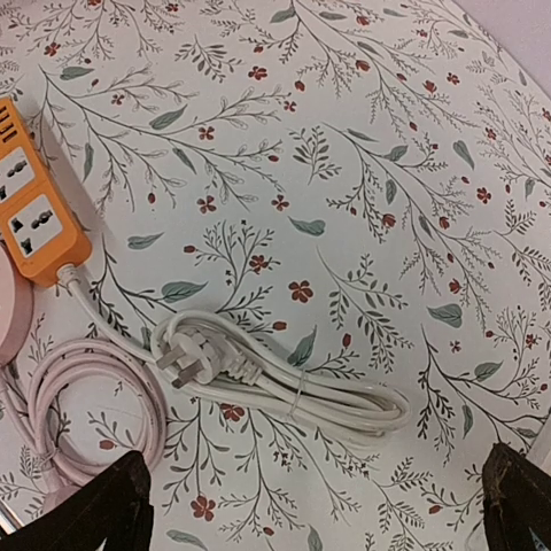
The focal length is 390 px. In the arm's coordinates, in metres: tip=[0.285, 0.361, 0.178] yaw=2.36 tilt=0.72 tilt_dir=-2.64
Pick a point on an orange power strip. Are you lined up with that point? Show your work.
Orange power strip: pixel (46, 240)
Spot straight below the gripper: (257, 413)
Gap right in the image ≈ -0.145 m
Gap up in the image ≈ 0.106 m
Image right, in the arm's axes = (cos(yaw), sin(yaw)) = (cos(2.36), sin(2.36)) = (-0.710, 0.704)
Image up, in the arm's axes = (-sin(yaw), cos(yaw)) = (-0.704, -0.710)
Move = gap right · image right + gap up · image up = -0.145 · (-0.710, 0.704) + 0.106 · (-0.704, -0.710) = (0.028, -0.177) m
Goal = tip + move = (0.285, 0.361) + (0.028, -0.177) = (0.313, 0.184) m
Distance to move = √(0.028² + (-0.177)²) = 0.179 m
Lined up (within 0.02 m)? 0.179 ≥ 0.02, so no
